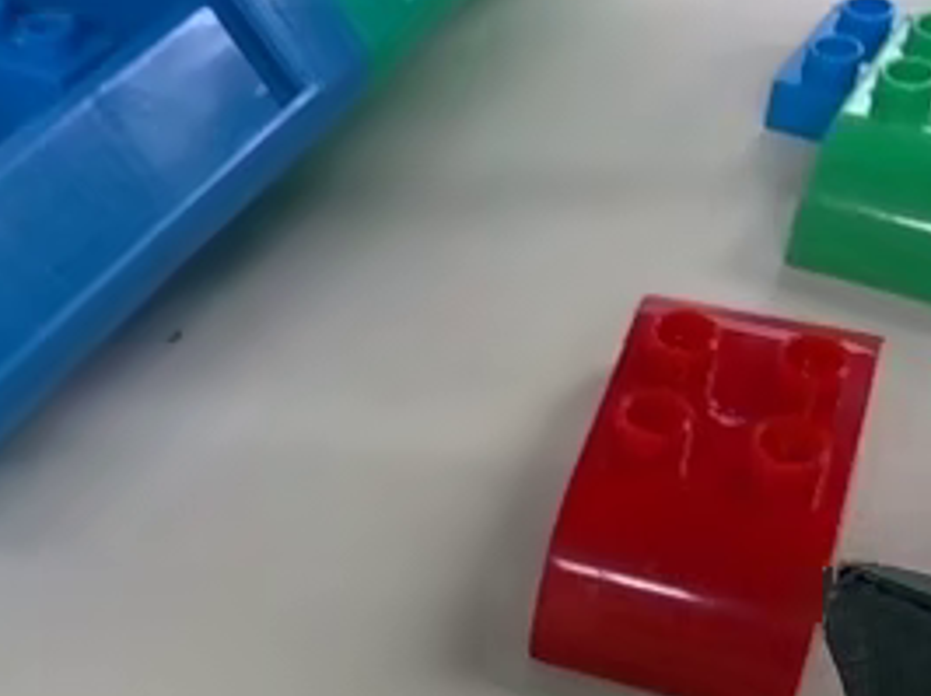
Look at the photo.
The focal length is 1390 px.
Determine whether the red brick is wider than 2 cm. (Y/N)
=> Y
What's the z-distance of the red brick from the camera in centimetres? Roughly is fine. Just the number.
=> 17
